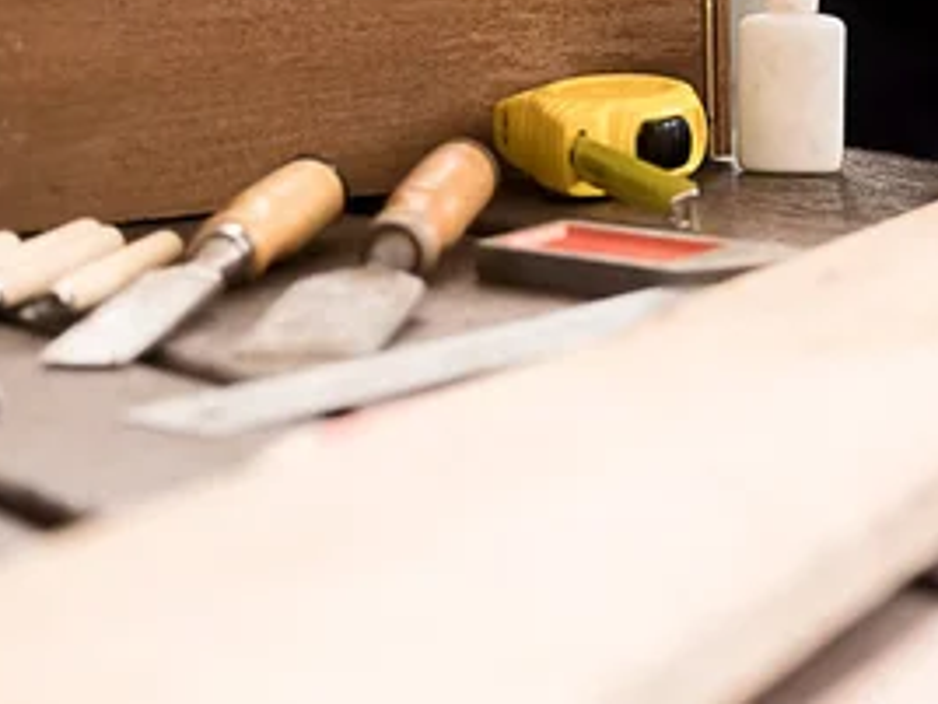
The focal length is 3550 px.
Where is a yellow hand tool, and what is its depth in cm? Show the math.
Location: (607, 138)
Opposite edges: (495, 131), (705, 145)
Size in the image = √((705 - 495)² + (145 - 131)²) = 210 px
True size ≈ 10.5 cm
Depth = focal length × true size / size in the image = 3550 × 10.5 / 210 = 177.5 cm
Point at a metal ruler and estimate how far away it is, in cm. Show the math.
Location: (393, 369)
Opposite edges: (127, 418), (680, 292)
Size in the image = √((680 - 127)² + (418 - 292)²) = 567 px
True size ≈ 23.2 cm
Depth = focal length × true size / size in the image = 3550 × 23.2 / 567 = 145.3 cm
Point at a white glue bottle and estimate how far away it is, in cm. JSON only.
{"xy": [792, 68], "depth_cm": 185.3}
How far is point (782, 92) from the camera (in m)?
1.855
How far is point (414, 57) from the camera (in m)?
1.773
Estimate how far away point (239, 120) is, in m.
1.716
